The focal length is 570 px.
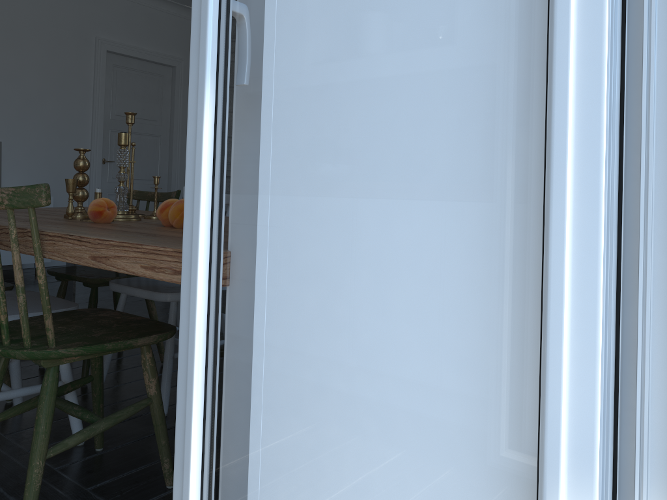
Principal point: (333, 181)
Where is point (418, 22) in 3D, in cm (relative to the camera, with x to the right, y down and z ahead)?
(242, -454, 1635)

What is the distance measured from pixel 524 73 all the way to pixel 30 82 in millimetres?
13753

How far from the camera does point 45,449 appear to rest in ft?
4.33

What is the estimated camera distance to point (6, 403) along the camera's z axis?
216 centimetres

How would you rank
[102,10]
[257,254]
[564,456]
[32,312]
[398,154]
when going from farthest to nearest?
[398,154] > [257,254] > [102,10] > [32,312] > [564,456]

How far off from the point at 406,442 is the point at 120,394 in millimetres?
14458

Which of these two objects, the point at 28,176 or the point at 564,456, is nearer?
the point at 564,456

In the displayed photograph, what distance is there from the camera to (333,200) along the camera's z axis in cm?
1652

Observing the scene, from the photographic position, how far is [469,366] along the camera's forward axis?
52.1 ft

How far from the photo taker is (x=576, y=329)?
1.59ft

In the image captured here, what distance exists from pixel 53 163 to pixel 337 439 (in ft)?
38.4

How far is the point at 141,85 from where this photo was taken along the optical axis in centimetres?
677

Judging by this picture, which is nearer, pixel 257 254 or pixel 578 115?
pixel 578 115

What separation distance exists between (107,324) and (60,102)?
16.6 feet

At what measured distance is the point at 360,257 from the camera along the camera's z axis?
54.1ft

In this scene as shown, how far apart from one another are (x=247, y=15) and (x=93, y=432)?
14.8 metres

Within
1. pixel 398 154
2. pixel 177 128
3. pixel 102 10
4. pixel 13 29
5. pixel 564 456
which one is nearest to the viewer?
pixel 564 456

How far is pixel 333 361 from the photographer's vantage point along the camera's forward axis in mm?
15638

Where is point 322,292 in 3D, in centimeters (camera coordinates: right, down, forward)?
(-32, 311, 1607)

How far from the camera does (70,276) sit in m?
2.47

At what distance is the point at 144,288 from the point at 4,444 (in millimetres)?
657

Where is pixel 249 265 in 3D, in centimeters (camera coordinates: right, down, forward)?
(-226, 226, 1551)

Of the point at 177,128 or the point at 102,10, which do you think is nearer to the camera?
the point at 102,10
